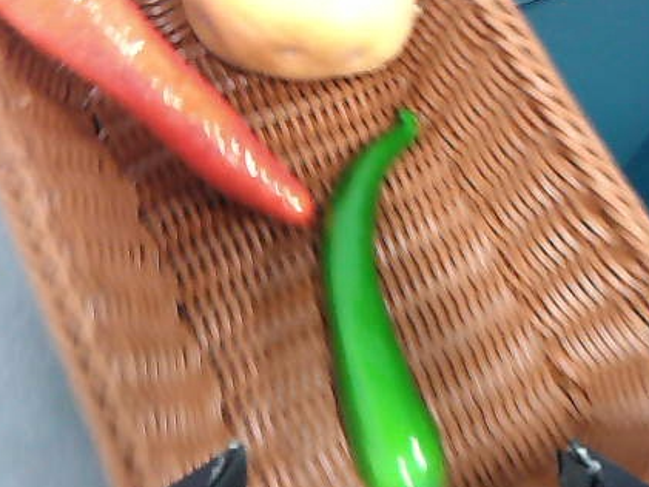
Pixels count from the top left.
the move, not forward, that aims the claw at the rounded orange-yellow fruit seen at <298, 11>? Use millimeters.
40 millimetres to the left; 90 millimetres up.
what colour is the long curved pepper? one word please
green
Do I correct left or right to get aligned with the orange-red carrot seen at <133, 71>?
Left.
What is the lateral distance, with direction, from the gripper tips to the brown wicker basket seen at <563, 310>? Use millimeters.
62 millimetres to the right.
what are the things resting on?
they're lying in a brown wicker basket.
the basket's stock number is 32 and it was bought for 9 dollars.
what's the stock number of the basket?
it's 32
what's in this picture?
a shiny green chili pepper, a long orange-red tapered item and a rounded yellow-orange one are in a brown woven basket, with bits of a gripper at the bottom edge.
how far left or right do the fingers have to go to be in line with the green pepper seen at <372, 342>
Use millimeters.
12 millimetres to the left.
